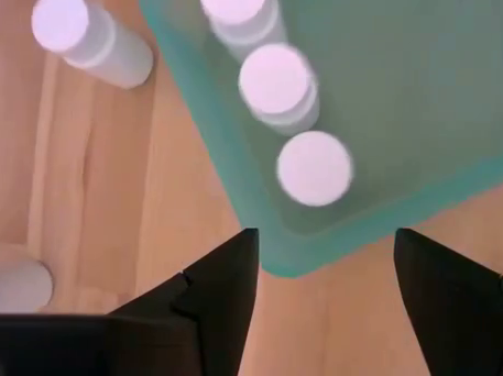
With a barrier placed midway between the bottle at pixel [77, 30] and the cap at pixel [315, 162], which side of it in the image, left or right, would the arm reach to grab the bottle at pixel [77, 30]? Left
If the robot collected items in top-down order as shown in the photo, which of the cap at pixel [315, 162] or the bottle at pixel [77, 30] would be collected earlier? The bottle
